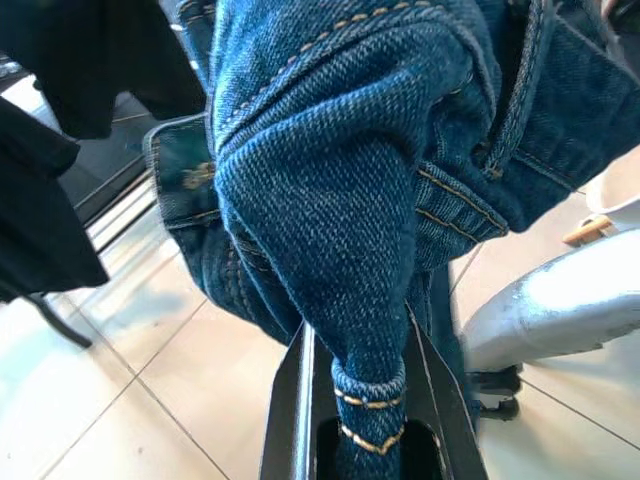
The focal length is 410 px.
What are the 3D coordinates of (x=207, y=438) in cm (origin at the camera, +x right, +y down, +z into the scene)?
(-25.8, 44.8, 90.9)

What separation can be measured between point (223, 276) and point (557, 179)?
10.6 centimetres

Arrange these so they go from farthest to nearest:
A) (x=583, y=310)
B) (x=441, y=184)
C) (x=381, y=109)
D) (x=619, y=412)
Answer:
1. (x=619, y=412)
2. (x=583, y=310)
3. (x=441, y=184)
4. (x=381, y=109)

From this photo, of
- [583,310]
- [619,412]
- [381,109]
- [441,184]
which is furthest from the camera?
[619,412]

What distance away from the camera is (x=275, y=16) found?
0.241 ft

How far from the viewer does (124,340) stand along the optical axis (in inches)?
41.98

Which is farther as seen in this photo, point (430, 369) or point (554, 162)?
point (554, 162)

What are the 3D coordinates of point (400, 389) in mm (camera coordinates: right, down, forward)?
(12, 24, 64)

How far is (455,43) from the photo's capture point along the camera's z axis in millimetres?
71

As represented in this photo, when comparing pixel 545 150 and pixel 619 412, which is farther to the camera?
pixel 619 412

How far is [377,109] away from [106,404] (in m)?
1.145

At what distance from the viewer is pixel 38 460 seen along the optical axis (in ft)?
3.087

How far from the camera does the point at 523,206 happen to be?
0.126 m

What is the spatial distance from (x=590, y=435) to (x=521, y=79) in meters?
0.929

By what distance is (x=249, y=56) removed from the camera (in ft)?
0.245

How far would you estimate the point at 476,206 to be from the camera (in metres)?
0.111

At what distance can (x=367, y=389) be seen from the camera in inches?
2.50

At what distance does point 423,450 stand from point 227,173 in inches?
2.16

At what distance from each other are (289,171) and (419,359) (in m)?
0.041

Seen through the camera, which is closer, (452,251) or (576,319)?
(452,251)

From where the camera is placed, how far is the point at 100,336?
1088 millimetres

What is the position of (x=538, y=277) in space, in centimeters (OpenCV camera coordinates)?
(23.8, 4.2, 44.6)

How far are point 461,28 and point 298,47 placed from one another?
0.036 meters
